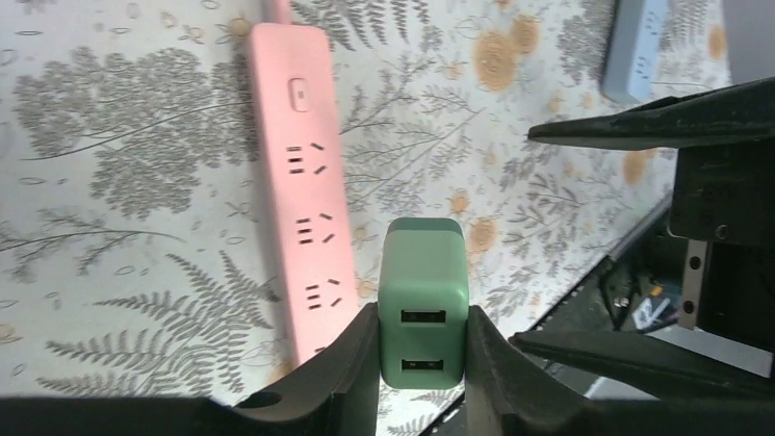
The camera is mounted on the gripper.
Direction in the image for moving the plug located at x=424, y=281 to the pink power strip located at x=290, y=54? Answer up or down.
up
Left or right: which way does the blue power strip located at x=633, y=52 travel to reach the switch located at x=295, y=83 in this shot?
left
State whether the blue power strip located at x=633, y=52 lies to the right or left of the plug as seen in the image.
right
